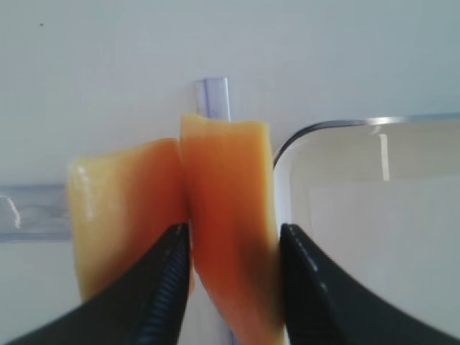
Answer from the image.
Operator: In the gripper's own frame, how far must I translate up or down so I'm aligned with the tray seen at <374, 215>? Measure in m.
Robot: 0.024 down
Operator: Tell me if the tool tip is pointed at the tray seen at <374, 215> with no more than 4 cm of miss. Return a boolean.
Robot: false
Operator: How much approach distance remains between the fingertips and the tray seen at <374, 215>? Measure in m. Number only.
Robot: 0.055
